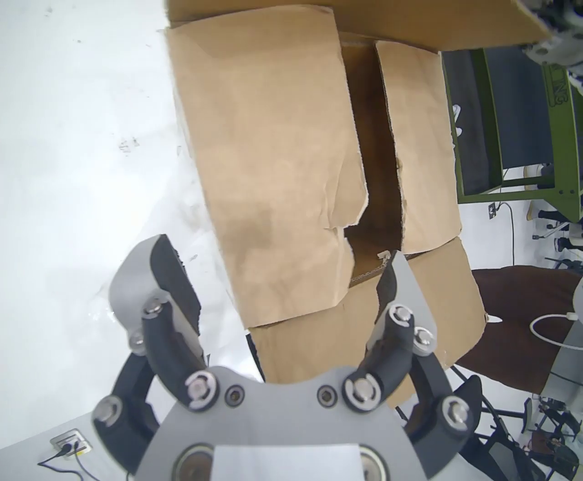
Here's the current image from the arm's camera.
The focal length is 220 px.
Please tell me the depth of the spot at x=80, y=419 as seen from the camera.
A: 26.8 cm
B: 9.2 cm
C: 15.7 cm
A
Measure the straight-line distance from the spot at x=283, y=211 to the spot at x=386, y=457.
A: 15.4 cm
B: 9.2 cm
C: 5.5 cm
A
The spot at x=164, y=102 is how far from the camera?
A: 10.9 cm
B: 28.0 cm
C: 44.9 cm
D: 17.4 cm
B
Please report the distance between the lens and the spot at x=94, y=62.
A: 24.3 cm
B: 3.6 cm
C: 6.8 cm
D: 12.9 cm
A
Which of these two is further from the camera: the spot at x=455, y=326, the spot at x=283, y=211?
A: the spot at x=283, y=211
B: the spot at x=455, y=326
B
